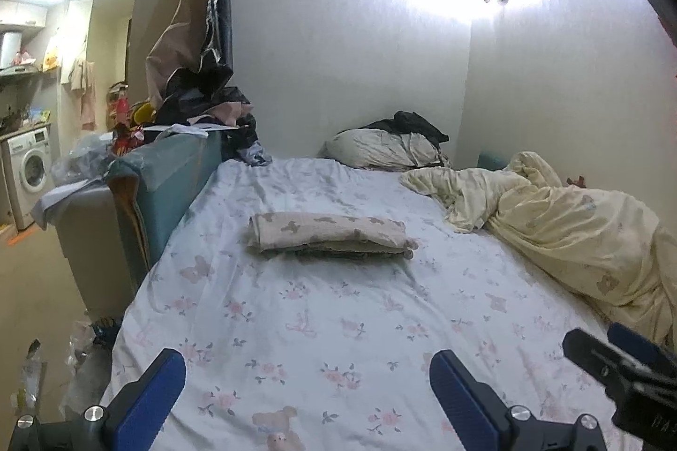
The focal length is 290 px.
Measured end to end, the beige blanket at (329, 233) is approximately 34.0 cm.
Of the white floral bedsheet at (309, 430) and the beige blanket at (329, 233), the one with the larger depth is the beige blanket.
